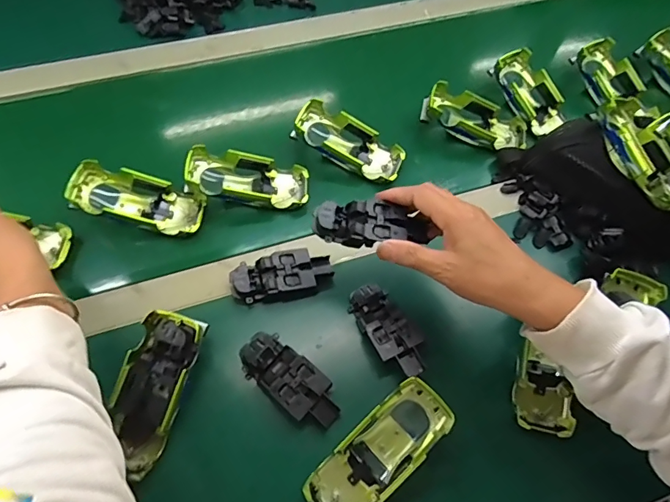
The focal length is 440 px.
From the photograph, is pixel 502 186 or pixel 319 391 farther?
pixel 502 186

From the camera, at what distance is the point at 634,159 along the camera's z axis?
1.450 ft

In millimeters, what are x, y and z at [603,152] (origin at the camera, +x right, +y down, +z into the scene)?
(286, -105, 475)

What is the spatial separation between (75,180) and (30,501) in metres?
0.329

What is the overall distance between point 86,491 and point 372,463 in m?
0.225

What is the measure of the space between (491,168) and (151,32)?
1.630ft

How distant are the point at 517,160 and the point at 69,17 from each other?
2.236ft

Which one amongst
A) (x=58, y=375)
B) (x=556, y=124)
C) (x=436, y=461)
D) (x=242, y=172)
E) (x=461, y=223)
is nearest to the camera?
(x=58, y=375)

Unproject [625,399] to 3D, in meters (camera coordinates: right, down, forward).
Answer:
(0.206, 0.105, 0.316)

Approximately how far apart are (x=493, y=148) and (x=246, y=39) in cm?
38.3

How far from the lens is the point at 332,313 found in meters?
0.448

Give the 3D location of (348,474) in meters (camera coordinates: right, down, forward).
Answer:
(0.012, 0.189, 0.375)

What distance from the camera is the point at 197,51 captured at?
629 millimetres

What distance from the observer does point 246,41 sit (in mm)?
644

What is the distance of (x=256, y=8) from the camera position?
662mm

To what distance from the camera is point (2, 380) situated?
273mm

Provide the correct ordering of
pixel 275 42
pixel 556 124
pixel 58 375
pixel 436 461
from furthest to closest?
pixel 275 42 > pixel 556 124 > pixel 436 461 > pixel 58 375

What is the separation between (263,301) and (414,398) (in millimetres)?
172

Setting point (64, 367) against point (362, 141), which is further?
point (362, 141)

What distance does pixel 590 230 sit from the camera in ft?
1.594

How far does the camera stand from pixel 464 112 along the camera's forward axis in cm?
57.3

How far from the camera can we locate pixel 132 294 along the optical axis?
442 mm

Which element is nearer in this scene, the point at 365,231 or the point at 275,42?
the point at 365,231
